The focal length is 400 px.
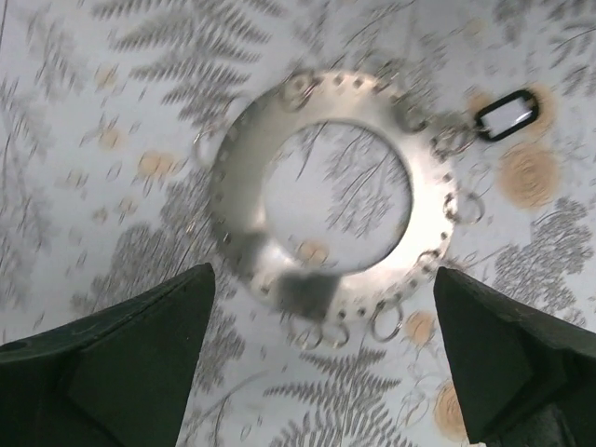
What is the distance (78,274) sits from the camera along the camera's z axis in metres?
0.21

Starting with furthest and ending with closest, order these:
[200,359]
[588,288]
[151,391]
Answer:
[588,288] → [200,359] → [151,391]

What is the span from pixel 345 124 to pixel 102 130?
13.0 centimetres

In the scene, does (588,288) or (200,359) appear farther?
(588,288)

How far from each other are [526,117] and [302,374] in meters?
0.20

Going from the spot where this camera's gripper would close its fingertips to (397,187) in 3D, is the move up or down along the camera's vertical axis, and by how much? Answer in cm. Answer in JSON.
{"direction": "up", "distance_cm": 4.1}

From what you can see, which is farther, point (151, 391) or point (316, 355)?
point (316, 355)

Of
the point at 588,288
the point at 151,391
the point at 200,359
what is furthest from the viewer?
the point at 588,288

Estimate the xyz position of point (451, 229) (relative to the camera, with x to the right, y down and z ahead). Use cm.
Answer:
(9.1, 0.4, 23.0)

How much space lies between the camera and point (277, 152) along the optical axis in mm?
225

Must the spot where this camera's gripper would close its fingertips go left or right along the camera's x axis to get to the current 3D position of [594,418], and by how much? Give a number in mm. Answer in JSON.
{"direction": "right", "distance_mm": 35}

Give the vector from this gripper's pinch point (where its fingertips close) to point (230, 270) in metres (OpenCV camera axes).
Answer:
(-0.046, 0.005, 0.072)

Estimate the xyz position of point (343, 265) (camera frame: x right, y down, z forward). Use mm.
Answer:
(26, 24, 226)

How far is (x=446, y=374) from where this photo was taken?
0.23 m

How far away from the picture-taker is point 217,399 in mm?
218

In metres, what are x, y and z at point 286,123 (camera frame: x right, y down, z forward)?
(-0.006, -0.056, 0.225)

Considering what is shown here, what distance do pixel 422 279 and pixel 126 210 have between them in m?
0.17

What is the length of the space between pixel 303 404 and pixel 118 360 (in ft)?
0.52

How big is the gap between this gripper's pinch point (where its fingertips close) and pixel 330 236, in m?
0.08

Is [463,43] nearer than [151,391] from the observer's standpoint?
No

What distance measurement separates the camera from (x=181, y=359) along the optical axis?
0.12 metres

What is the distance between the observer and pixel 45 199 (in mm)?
214

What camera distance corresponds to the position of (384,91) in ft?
0.75

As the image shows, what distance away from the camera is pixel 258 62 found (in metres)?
0.23

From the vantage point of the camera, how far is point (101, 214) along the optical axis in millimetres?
216

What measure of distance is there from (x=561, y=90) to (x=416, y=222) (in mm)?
130

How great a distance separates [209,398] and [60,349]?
16.0cm
